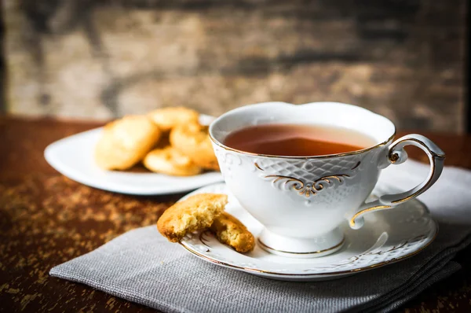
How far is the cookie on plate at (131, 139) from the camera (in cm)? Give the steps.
Opposite edges: (96, 142), (157, 142)
True size ≈ 4.7 cm
Size in the image = 157 - 96 = 61 px
Focal length ≈ 810 px
Depth = focal length × true size / size in the image = 810 × 4.7 / 61 = 62.4 cm
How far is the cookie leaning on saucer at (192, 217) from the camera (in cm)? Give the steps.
Opposite edges: (158, 231), (227, 198)
True size ≈ 4.3 cm
Size in the image = √((227 - 158)² + (231 - 198)²) = 76 px
Depth = focal length × true size / size in the image = 810 × 4.3 / 76 = 45.8 cm
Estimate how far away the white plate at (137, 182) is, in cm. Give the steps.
Opposite edges: (44, 152), (223, 180)
True size ≈ 13.2 cm
Size in the image = √((223 - 44)² + (180 - 152)²) = 181 px
Depth = focal length × true size / size in the image = 810 × 13.2 / 181 = 59.1 cm
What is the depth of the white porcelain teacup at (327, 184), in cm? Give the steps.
Opposite edges: (215, 155), (445, 155)
True size ≈ 12.4 cm
Size in the image = 445 - 215 = 230 px
Depth = focal length × true size / size in the image = 810 × 12.4 / 230 = 43.7 cm
